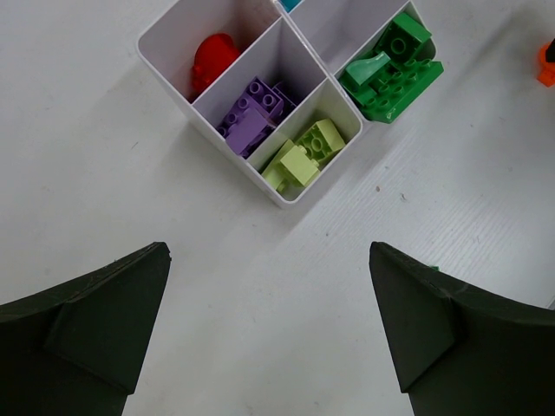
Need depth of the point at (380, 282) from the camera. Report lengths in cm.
13.5 cm
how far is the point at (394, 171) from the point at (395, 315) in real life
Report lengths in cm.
25.8 cm
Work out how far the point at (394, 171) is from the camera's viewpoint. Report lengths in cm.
35.1 cm
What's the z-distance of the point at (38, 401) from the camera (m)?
0.073 m
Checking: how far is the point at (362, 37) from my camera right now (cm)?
34.4 cm
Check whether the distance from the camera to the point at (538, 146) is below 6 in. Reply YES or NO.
NO
